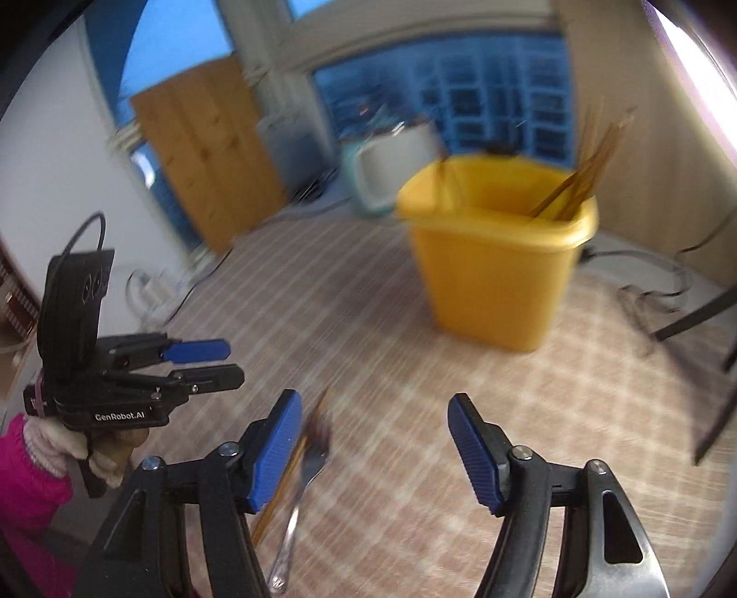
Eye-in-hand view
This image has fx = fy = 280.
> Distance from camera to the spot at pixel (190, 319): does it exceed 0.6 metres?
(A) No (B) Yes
A
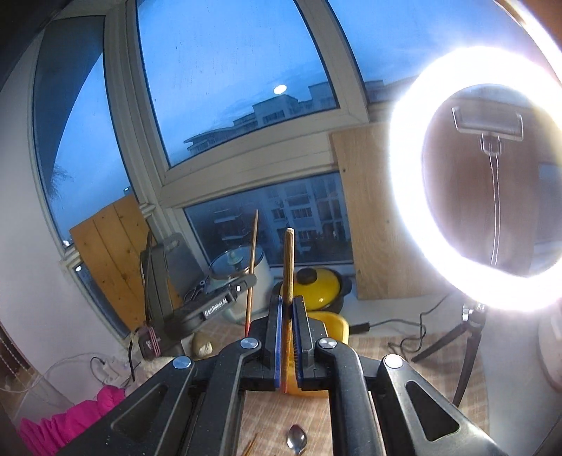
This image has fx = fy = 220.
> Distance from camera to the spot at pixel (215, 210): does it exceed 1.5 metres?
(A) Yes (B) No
B
